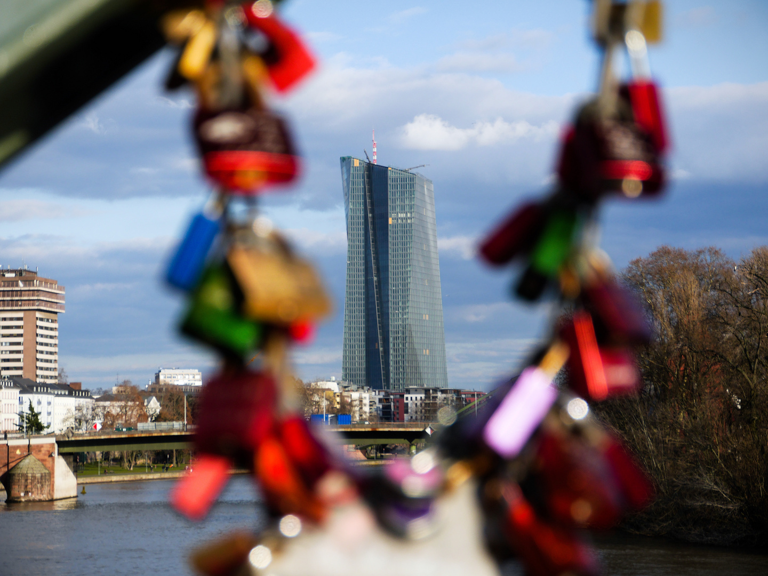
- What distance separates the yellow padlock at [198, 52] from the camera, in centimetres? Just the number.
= 61.2
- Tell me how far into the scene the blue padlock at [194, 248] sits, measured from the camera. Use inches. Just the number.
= 23.0
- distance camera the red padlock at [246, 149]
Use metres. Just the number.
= 0.584
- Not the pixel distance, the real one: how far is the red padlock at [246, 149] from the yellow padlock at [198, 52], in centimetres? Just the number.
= 6.3
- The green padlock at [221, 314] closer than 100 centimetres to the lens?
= yep
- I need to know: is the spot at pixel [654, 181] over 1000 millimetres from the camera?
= nope
